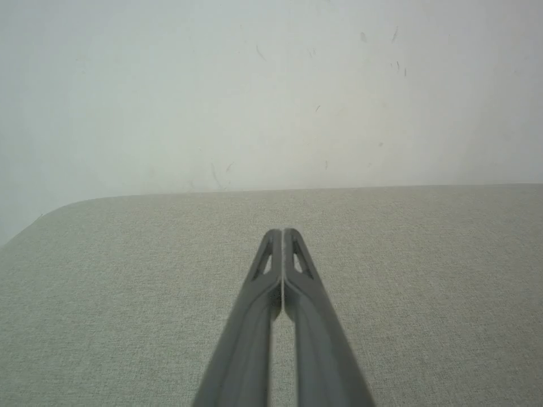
Input: So how far away from us is the point at (470, 370) in this picture?
Options: 8 inches | 15 inches
Output: 8 inches
Input: So how far away from us is the point at (523, 275) in this picture?
Options: 11 inches | 18 inches | 32 inches
Output: 11 inches
Input: So how far away from us is the point at (254, 105) in this picture?
Options: 23 inches | 32 inches
Output: 23 inches
